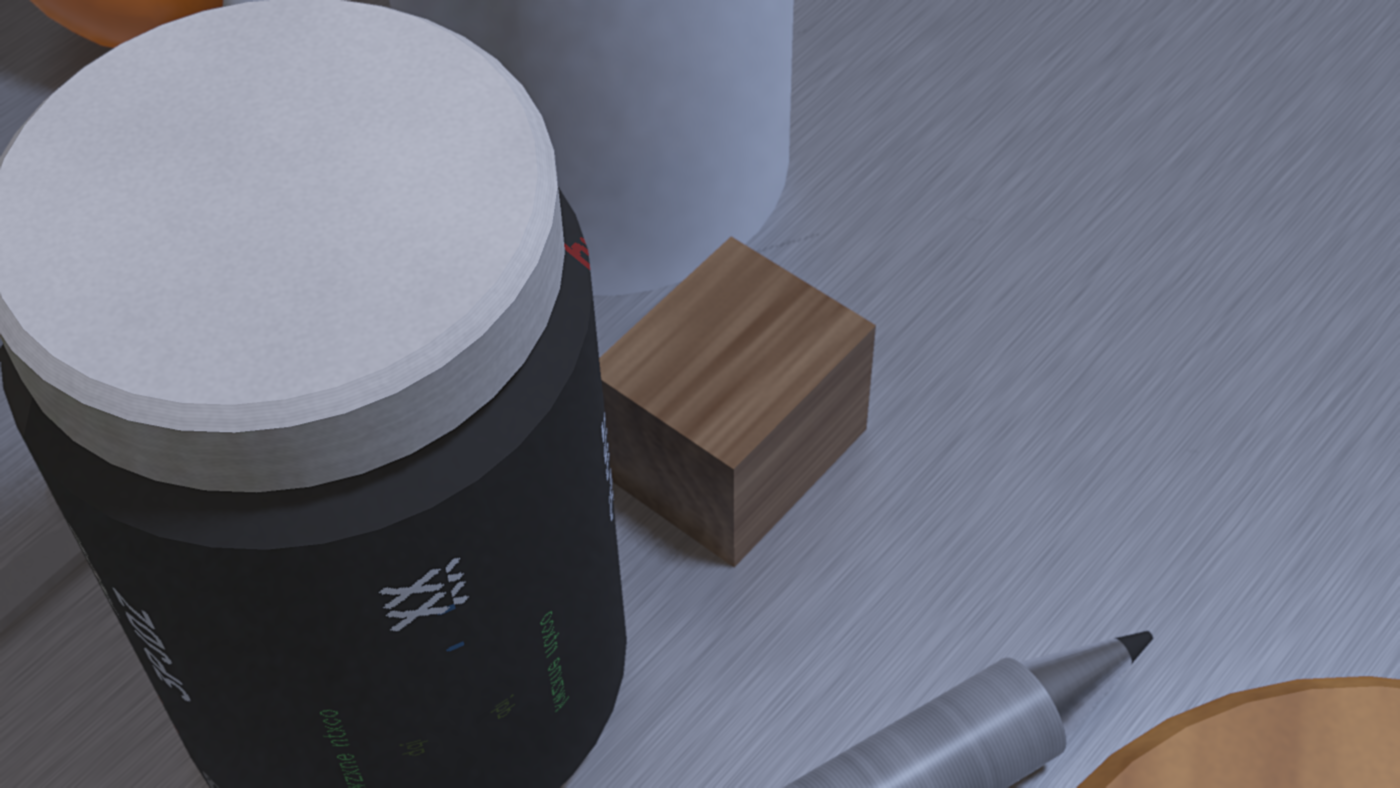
Q1. Let me know the depth of the block seen at [735, 398]. No need to be exact.
A1. 30 centimetres

Q2. How far off is the jar seen at [322, 396] from whoever took this picture? No need to be exact.
A2. 19 centimetres

Q3. Let me know the depth of point [331, 177]. No need to be exact.
A3. 21 centimetres

Q4. Pick the nearer of point [425, 83] and point [213, 4].
A4. point [425, 83]

Q5. depth from camera for point [497, 44]
No need to be exact.
A5. 30 centimetres

